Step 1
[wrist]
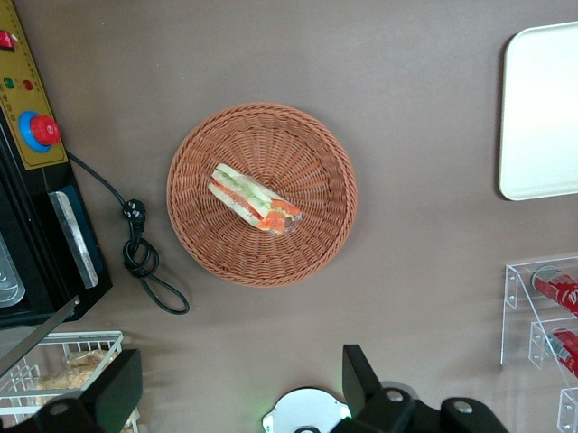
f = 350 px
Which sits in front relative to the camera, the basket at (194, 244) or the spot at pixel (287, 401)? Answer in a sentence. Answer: Of the basket at (194, 244) and the spot at pixel (287, 401), nearest the camera position is the basket at (194, 244).
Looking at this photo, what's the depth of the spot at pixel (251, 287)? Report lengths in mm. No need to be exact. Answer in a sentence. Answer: The spot at pixel (251, 287) lies at roughly 635 mm from the camera.
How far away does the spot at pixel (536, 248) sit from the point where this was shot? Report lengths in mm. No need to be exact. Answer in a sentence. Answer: The z-distance from the camera to the spot at pixel (536, 248) is 619 mm.
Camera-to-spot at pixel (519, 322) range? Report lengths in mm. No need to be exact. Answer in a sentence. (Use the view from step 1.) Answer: Looking through the camera, the spot at pixel (519, 322) is about 658 mm away.
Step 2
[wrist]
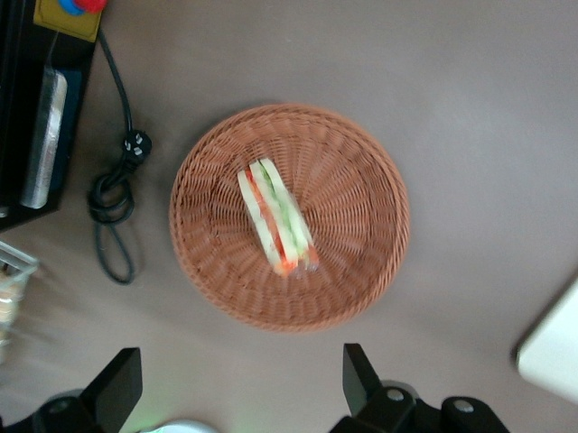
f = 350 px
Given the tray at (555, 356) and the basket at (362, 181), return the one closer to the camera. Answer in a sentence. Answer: Between the basket at (362, 181) and the tray at (555, 356), the nearer to the camera turns out to be the basket.
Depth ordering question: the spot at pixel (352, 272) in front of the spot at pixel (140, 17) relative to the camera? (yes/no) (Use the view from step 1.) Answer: No
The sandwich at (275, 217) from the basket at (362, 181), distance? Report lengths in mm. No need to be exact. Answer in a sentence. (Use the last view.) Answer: Between the sandwich at (275, 217) and the basket at (362, 181), the distance is 124 mm.
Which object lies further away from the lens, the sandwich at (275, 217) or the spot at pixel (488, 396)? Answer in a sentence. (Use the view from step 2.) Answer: Between the sandwich at (275, 217) and the spot at pixel (488, 396), the object deeper in the scene is the spot at pixel (488, 396).
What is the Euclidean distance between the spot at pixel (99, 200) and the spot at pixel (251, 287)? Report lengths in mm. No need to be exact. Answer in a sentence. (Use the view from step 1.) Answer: From the spot at pixel (99, 200) to the spot at pixel (251, 287) it is 299 mm.
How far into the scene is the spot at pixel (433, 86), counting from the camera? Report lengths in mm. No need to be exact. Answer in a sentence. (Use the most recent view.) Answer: From where the picture was taken, the spot at pixel (433, 86) is about 423 mm away.
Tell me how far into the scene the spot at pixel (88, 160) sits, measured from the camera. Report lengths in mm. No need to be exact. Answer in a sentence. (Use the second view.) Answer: The picture puts the spot at pixel (88, 160) at a depth of 468 mm.
